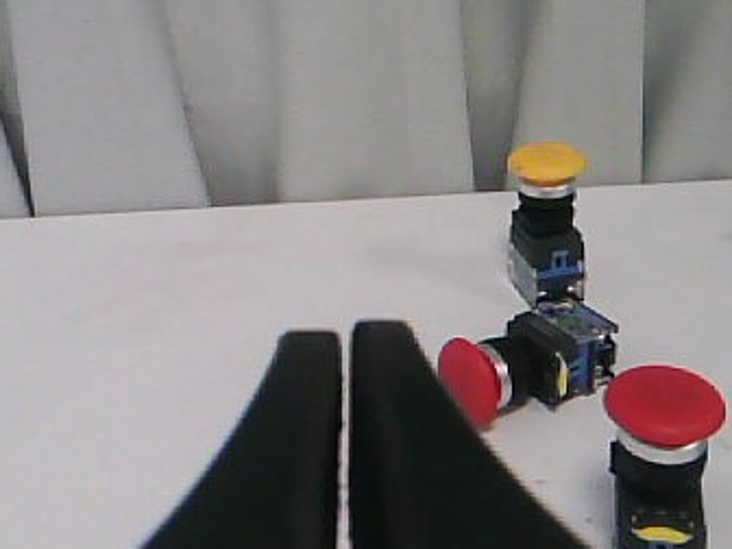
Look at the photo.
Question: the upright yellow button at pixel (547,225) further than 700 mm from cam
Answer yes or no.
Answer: no

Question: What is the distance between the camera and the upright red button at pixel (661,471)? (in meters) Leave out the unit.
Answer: 0.364

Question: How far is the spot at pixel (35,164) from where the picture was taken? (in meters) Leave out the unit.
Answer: 0.674

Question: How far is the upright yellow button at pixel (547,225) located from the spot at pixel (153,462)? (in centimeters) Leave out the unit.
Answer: 21.7

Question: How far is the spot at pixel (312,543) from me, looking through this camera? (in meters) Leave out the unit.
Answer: 0.085

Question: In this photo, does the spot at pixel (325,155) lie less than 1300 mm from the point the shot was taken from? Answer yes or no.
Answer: yes

